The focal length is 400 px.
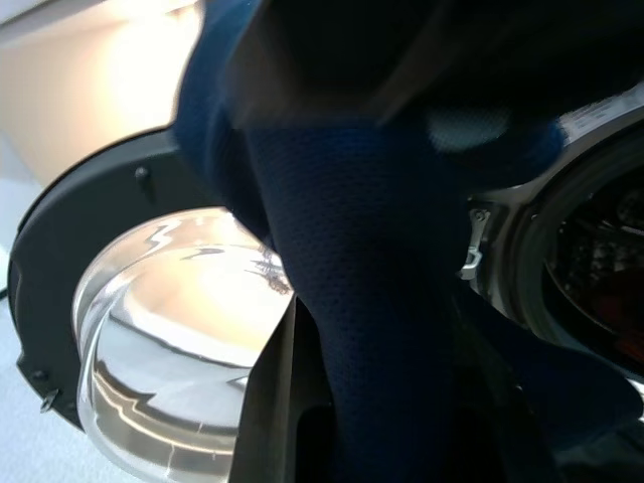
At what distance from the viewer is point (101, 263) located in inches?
12.41

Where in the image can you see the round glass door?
[171, 331]

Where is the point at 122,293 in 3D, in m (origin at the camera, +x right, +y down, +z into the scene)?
(-0.157, 0.035, 0.306)

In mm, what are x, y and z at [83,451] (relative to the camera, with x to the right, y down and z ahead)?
(-520, 441, 845)

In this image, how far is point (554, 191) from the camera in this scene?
31.0 centimetres

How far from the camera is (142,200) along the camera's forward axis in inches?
11.41

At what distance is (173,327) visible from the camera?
31.9 cm

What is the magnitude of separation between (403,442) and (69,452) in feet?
3.463

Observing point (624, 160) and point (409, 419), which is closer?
point (409, 419)

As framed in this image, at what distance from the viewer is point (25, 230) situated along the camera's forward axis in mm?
303

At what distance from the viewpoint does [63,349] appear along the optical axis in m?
0.367

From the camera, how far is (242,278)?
30.5 cm

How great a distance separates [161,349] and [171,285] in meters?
0.060

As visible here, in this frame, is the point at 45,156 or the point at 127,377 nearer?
the point at 127,377

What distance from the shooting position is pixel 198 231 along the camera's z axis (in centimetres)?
29.9

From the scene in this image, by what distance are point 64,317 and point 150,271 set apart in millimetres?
113

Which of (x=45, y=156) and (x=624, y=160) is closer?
(x=624, y=160)

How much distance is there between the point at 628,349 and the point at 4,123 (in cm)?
102.5
